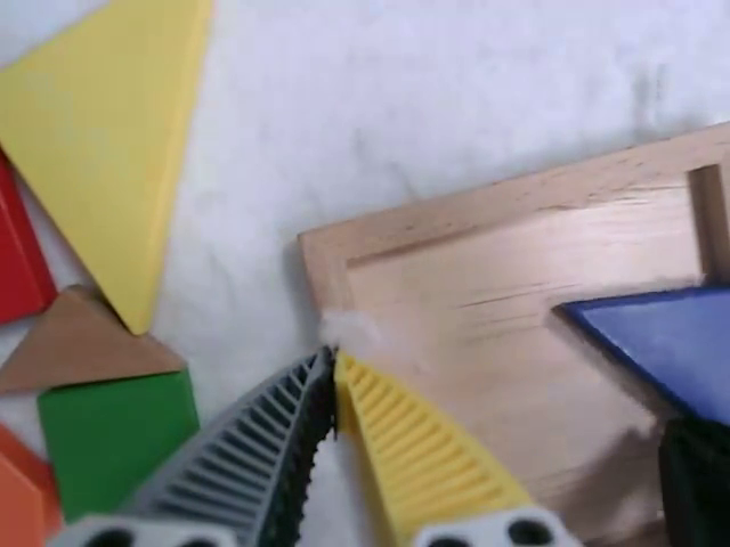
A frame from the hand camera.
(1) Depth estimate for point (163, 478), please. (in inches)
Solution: 3.4in
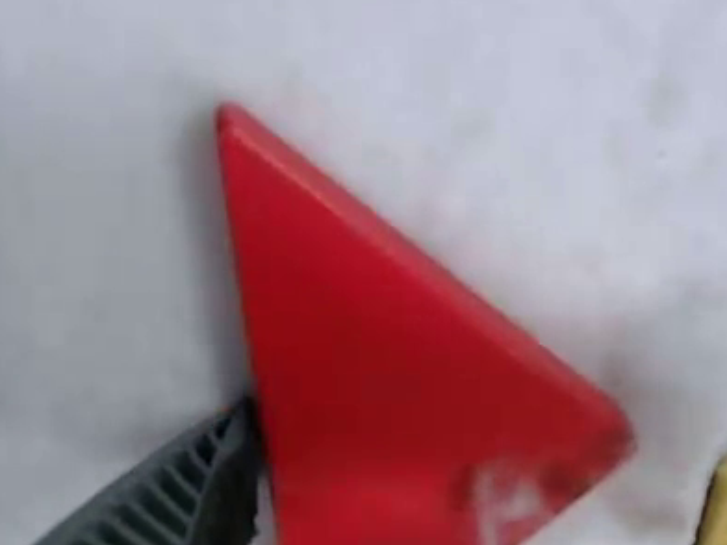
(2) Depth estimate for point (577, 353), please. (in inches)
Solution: 4.4in
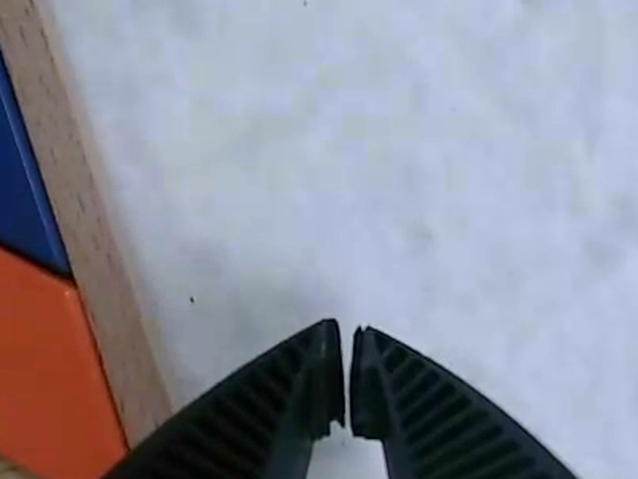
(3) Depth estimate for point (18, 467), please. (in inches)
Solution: 5.9in
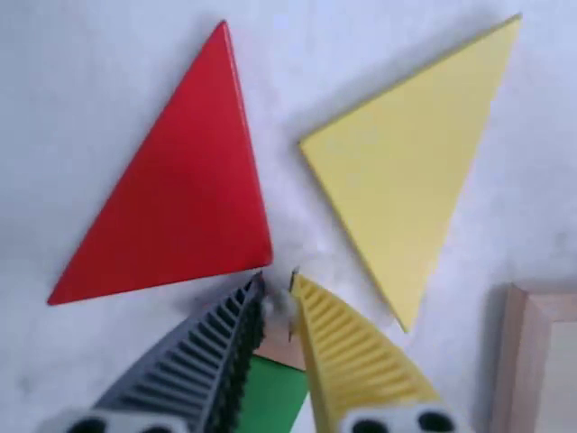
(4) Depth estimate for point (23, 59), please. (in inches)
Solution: 4.3in
